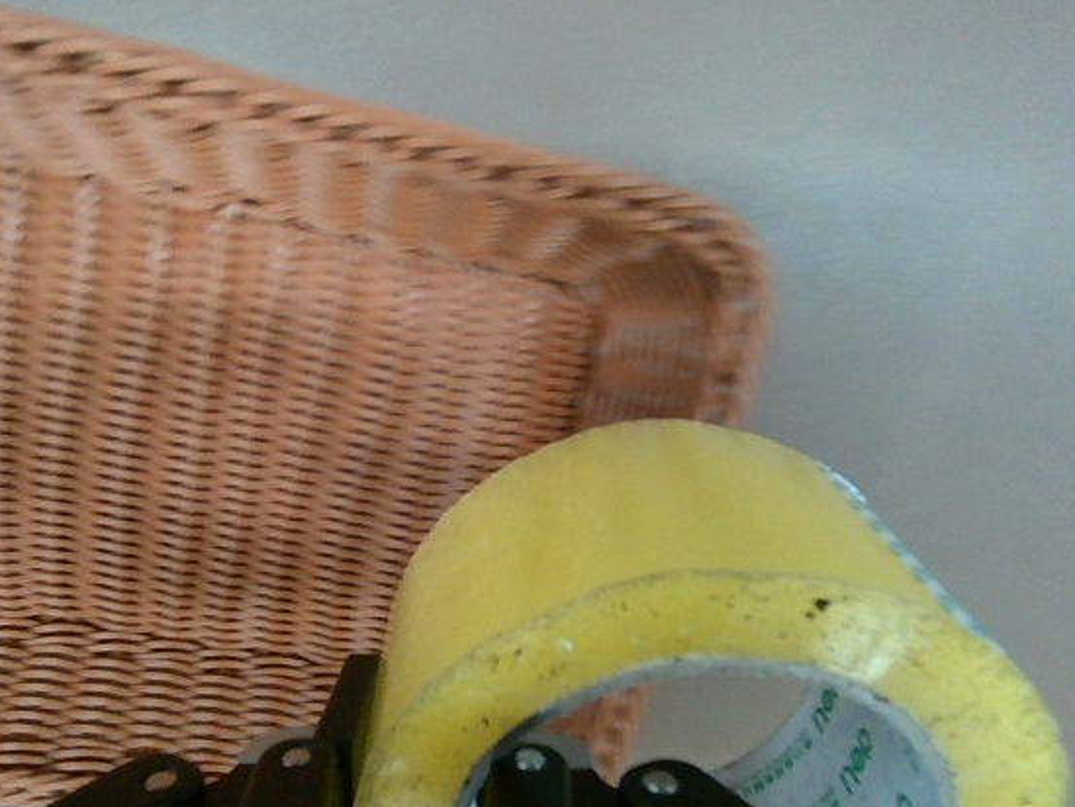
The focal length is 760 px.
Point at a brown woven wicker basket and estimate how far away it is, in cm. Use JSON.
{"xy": [196, 326], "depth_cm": 26.6}
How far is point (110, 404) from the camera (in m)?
0.272
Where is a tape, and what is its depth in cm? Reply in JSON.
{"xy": [653, 549], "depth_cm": 10.5}
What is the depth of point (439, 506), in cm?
29.9
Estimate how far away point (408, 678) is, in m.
0.116
